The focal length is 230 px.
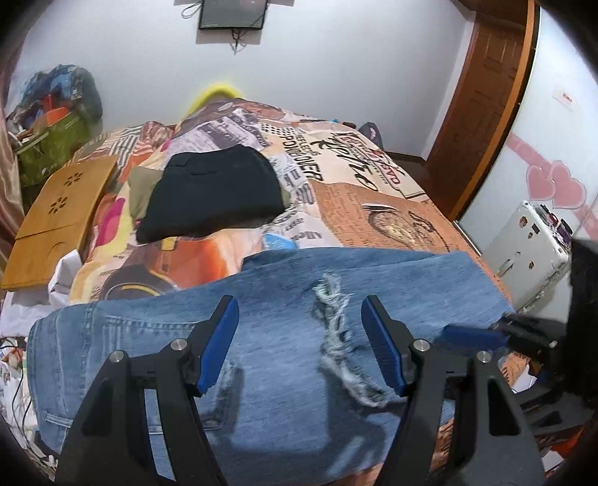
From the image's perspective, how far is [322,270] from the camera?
0.232 m

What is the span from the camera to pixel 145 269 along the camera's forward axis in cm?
25.0

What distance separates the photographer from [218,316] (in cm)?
9.5

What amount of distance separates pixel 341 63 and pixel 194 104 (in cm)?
108.2

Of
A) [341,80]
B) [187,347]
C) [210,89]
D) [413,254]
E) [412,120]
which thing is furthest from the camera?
[412,120]

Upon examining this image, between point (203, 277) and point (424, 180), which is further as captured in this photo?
point (424, 180)

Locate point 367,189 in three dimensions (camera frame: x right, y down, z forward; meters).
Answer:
(0.148, -0.113, 0.476)

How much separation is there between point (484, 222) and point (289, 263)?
1.498m

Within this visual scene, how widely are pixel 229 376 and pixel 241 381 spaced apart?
12 millimetres

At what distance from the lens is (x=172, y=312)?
19.8cm

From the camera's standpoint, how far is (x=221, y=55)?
1036 millimetres

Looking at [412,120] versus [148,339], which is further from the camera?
[412,120]

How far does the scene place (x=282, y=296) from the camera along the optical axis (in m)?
0.223

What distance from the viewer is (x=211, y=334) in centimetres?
8.2

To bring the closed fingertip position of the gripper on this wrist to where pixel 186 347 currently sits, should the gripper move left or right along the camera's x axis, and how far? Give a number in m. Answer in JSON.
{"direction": "left", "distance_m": 0.042}

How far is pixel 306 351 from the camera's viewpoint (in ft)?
0.614

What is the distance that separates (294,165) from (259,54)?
1.245 metres

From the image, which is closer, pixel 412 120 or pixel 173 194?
pixel 173 194

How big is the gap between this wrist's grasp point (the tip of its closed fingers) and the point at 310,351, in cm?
8.5

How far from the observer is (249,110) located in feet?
2.264

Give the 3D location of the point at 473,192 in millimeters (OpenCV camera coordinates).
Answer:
(1130, -317, 1149)

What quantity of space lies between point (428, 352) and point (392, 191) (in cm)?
52.4

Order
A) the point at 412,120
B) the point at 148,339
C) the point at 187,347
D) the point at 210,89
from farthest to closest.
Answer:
the point at 412,120 > the point at 210,89 > the point at 148,339 > the point at 187,347

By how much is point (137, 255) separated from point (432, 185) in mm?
2276

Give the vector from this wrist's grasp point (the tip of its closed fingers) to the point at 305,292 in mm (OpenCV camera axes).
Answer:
(7, 17, 96)

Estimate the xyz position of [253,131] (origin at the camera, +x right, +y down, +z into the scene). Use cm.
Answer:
(-13.8, -33.2, 62.6)

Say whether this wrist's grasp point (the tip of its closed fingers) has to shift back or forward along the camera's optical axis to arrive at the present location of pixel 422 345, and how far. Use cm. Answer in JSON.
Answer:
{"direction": "back", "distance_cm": 6.0}
